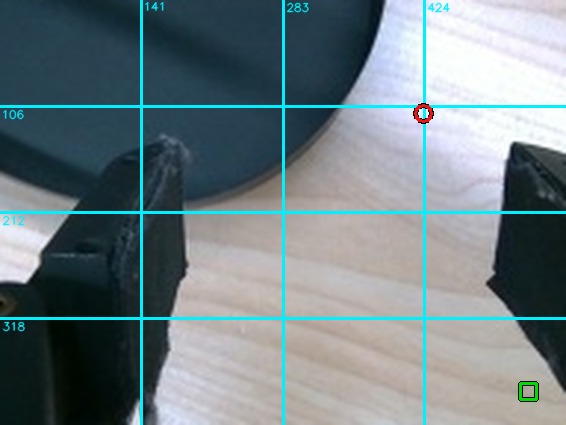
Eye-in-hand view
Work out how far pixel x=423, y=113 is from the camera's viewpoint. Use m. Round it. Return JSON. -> {"answer_m": 0.22}
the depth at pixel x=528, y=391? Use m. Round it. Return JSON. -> {"answer_m": 0.21}
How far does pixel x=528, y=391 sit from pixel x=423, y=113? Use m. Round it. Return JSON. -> {"answer_m": 0.10}
